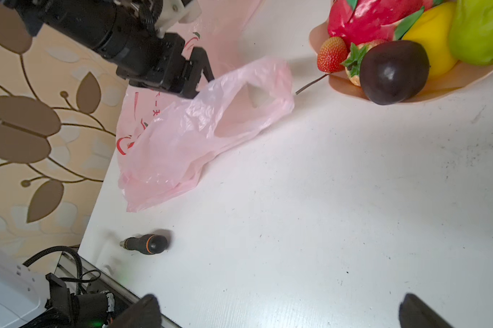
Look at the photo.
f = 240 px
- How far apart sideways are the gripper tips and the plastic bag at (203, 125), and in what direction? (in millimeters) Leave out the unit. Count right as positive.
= -118
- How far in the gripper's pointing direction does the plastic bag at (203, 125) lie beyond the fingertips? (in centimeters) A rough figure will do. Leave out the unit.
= 31
